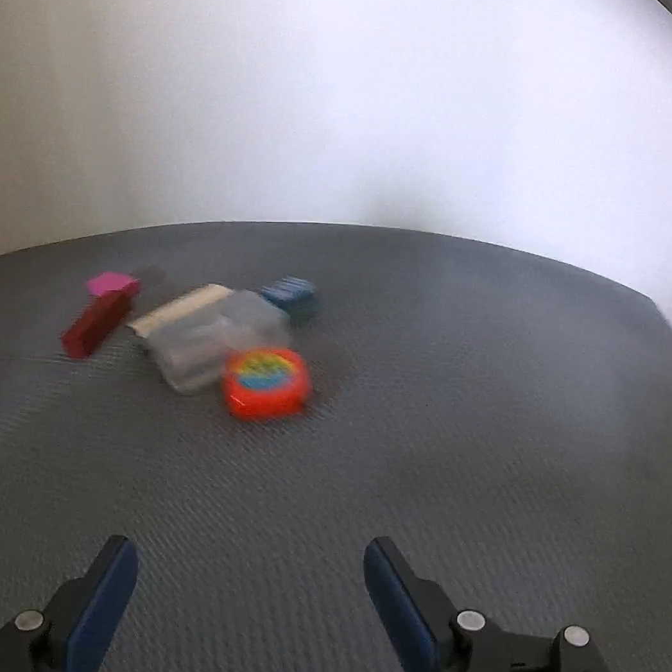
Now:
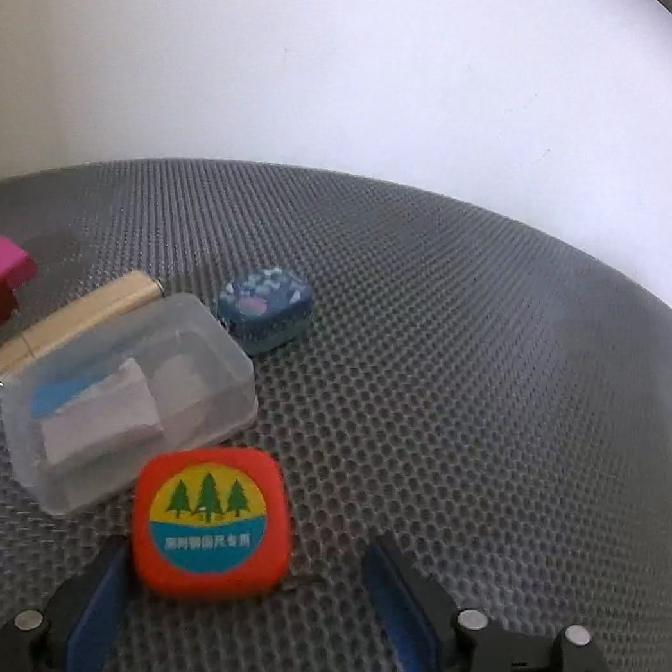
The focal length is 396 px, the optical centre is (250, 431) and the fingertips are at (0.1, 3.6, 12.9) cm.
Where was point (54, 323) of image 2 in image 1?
[169, 307]
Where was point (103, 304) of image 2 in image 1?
[198, 297]
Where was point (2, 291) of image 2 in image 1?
[124, 298]
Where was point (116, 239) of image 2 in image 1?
[193, 271]
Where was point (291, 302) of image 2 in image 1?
[307, 293]
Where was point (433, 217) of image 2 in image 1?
[407, 245]
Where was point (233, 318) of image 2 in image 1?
[274, 299]
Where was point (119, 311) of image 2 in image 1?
[208, 300]
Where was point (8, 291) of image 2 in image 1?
[127, 298]
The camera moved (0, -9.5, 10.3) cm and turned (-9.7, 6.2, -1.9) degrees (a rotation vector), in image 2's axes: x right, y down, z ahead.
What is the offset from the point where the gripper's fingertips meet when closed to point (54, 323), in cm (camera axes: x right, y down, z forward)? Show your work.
Match in image 1: (169, 307)
Lens distortion: large, but it mostly cancels out here
With the camera's turn undone = (169, 307) rotated by (9.7, -6.2, 1.9) degrees = (121, 220)
Parallax in y = 220 - 323 = -103 px
Pixels from centre = 220 - 431 = -211 px
Depth = (focal length * move down - pixels from centre * move ahead) / parallax = (396 * (-9.5) - (-211) * 10.3) / (-103) = (-3762 - (-2173.3)) / (-103) = -1588.7 / (-103) = 15.4 cm
Right of the camera ~ -8.6 cm
Down from the camera ~ -4.8 cm
From the fingertips = (right, down, depth) - fingertips = (-8.6, -4.8, 15.4) - (0.1, 3.6, 12.9) = (-8.7, -8.4, 2.5) cm
If I closed now, would that point be between the fingertips? no
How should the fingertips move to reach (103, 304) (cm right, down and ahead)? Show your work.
Match in image 1: (198, 297)
Lens distortion: large, but it mostly cancels out here
With the camera's turn undone = (198, 297) rotated by (9.7, -6.2, 1.9) degrees = (154, 210)
Parallax in y = 210 - 304 = -94 px
Pixels from centre = 210 - 431 = -221 px
Depth = (focal length * move down - pixels from centre * move ahead) / parallax = (396 * (-9.5) - (-221) * 10.3) / (-94) = (-3762 - (-2276.3)) / (-94) = -1485.7 / (-94) = 15.8 cm
Right of the camera ~ -6.4 cm
Down from the camera ~ -5.5 cm
From the fingertips = (right, down, depth) - fingertips = (-6.4, -5.5, 15.8) - (0.1, 3.6, 12.9) = (-6.5, -9.1, 2.9) cm
If I closed now, would that point be between the fingertips? no
